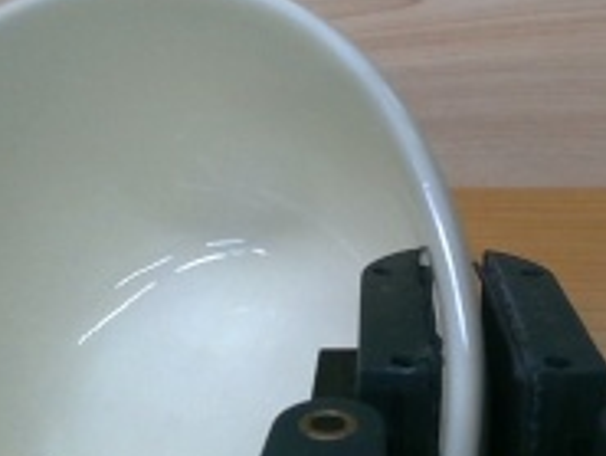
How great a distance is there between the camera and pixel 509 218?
0.158m

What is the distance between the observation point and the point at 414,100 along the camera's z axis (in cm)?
18.8

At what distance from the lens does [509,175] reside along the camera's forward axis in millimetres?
165

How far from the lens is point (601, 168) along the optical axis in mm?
158

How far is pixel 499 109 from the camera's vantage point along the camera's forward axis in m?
0.176

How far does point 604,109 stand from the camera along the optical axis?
0.545 ft

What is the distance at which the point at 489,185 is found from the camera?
166mm

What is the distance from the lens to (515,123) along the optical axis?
173 millimetres

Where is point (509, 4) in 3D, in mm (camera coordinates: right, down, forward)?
(57, -61, 193)

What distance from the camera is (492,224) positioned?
15.9cm
